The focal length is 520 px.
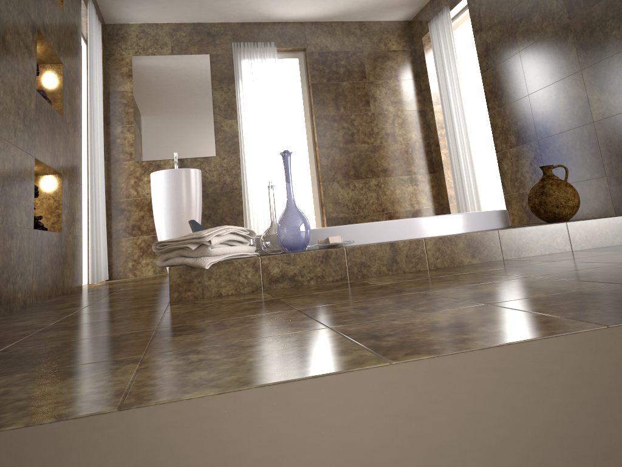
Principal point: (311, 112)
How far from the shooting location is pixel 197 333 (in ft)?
3.61

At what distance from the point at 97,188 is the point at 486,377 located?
156 inches

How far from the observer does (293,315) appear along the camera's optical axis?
1.21m

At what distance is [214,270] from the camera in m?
1.93

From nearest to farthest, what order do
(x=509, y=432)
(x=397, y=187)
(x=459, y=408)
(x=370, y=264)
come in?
(x=509, y=432)
(x=459, y=408)
(x=370, y=264)
(x=397, y=187)

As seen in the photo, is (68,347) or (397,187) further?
(397,187)

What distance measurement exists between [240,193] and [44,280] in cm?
256

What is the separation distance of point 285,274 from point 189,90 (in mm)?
3636

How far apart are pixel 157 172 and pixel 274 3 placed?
6.58ft

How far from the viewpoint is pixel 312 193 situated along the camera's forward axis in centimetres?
544

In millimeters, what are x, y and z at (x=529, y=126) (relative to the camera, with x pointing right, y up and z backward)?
(1697, -110, -4069)

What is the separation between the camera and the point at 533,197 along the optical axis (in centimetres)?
250

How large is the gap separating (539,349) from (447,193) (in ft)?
16.1

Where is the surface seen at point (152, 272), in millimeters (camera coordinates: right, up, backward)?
(-1463, -1473, -4835)

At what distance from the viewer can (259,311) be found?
4.47 ft

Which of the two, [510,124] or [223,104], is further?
[223,104]

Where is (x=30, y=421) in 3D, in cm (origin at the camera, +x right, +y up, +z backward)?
(-32, -35, -59)

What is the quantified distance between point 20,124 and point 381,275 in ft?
5.86

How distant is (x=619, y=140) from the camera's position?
10.6 feet

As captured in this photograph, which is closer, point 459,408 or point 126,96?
point 459,408

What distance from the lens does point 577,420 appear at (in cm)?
43

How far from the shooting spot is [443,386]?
1.85 ft

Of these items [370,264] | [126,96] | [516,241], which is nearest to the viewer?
[370,264]
